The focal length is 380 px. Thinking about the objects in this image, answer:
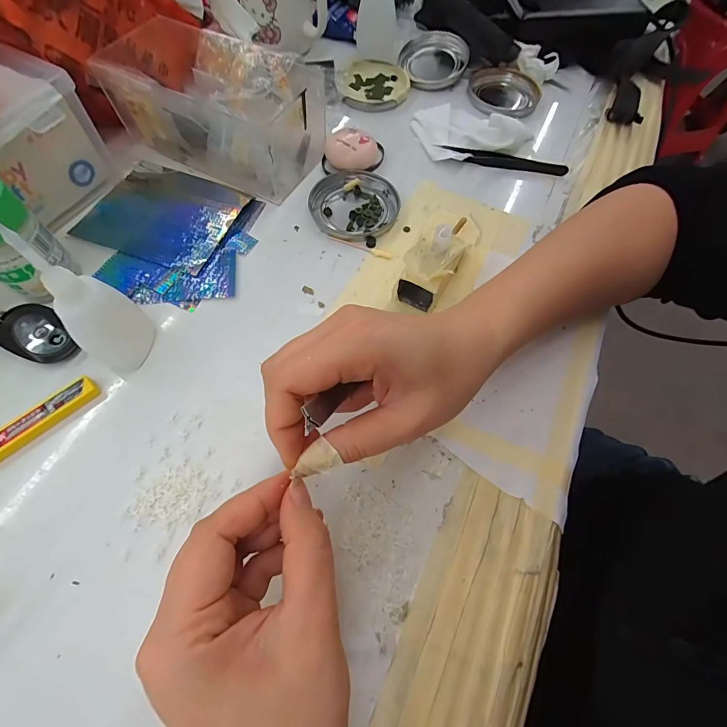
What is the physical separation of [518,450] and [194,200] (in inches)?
13.45

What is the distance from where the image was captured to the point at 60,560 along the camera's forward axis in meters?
0.216

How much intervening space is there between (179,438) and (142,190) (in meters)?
0.251

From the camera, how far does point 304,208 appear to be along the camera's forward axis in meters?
0.337

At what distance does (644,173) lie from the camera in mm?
264

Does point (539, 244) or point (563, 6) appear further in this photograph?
point (563, 6)

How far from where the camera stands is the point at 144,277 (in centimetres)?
29.8

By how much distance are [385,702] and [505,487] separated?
5.19 inches

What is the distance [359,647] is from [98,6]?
0.490 m

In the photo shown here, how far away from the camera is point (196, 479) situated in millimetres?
235

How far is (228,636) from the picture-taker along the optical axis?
13.5 centimetres

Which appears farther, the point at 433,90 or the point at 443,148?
the point at 433,90

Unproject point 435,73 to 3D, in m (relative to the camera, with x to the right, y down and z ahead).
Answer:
(0.095, -0.385, 0.499)

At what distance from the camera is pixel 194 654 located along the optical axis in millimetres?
126

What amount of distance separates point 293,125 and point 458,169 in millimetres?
164

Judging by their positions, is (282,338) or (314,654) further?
(282,338)

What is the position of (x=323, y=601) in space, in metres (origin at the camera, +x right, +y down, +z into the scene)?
(-0.016, 0.094, 0.148)

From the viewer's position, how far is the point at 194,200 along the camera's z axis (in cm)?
34.2

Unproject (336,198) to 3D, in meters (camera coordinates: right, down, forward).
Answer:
(-0.025, -0.151, 0.346)

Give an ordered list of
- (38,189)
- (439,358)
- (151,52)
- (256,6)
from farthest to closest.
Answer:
(256,6) > (151,52) > (38,189) > (439,358)

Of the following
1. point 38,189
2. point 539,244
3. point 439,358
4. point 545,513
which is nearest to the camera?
point 439,358

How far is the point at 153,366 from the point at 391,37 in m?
0.453

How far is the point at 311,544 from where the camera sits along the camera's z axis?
0.510ft
